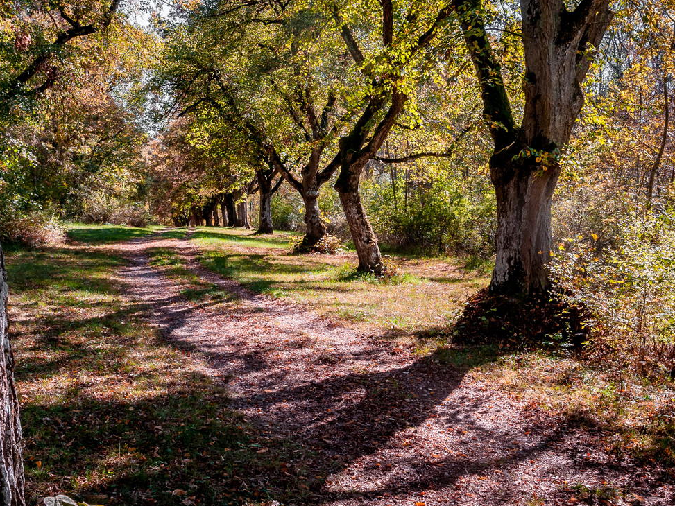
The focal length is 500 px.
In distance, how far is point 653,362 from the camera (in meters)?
6.49

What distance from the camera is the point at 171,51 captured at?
1770cm

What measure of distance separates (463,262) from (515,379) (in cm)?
1163

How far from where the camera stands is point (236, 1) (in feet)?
57.8

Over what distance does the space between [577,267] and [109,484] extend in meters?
6.65

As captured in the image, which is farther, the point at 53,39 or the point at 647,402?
the point at 53,39

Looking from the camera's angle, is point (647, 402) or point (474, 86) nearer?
point (647, 402)

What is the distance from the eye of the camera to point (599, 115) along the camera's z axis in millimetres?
9093

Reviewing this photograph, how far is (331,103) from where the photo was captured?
753 inches

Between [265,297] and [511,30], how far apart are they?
763 cm

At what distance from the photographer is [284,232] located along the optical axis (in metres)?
32.8

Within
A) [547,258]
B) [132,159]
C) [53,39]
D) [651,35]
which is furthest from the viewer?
[132,159]

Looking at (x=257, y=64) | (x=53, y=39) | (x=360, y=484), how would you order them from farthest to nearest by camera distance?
1. (x=257, y=64)
2. (x=53, y=39)
3. (x=360, y=484)

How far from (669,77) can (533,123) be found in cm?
1547

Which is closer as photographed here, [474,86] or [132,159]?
[474,86]

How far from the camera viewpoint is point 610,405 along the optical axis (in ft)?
18.8

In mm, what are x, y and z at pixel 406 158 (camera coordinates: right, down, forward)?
(2237, -3059, 15936)

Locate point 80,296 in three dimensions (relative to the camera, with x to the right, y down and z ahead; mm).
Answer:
(-5362, 884, 10641)

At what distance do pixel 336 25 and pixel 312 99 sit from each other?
21.0 ft

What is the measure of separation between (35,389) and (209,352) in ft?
8.15

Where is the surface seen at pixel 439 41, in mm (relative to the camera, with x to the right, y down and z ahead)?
(1979, -4097, 9466)

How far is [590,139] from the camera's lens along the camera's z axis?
8.48 m

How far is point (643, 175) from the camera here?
21.1 meters
